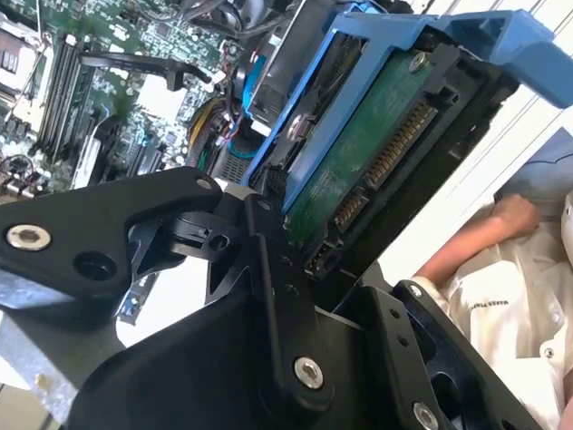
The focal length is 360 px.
hey which is further back, the surface at (311, 173) or the surface at (428, 274) surface at (428, 274)
depth from camera for the surface at (398, 158)
I need it in millimeters. A rough figure will do. Leave out the unit. 93
Tell which is farther away: the surface at (324, 376) or the surface at (300, 76). surface at (300, 76)
Tell me the distance from the camera to the surface at (170, 183). I need it in millimeters. A rough figure will do. Leave out the unit. 98
Less than 100 mm from the camera: is that where the surface at (269, 312) is? Write 1 for yes and 0 for no. 1
